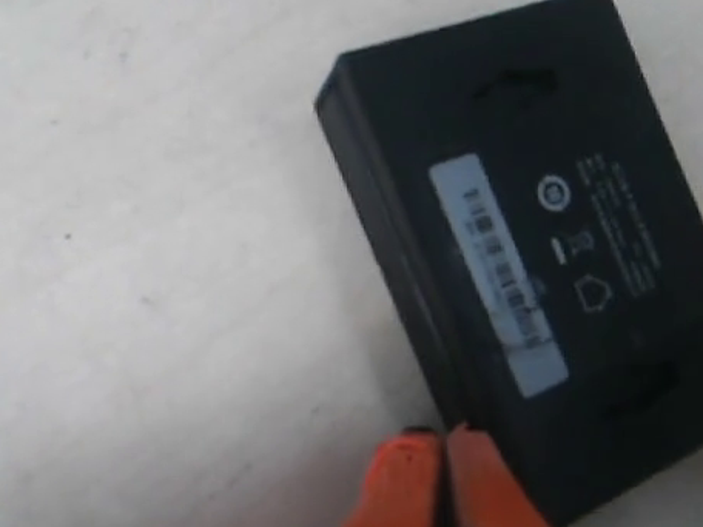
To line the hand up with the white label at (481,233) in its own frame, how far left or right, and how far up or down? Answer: 5 mm right, 37 mm up
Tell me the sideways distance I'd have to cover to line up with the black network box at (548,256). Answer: 16 mm right
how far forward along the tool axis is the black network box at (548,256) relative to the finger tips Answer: about 15 mm
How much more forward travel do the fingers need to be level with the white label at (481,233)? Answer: about 13 mm
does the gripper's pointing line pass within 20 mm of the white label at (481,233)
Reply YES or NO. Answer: NO
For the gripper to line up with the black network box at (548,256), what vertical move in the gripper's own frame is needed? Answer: 32 mm up
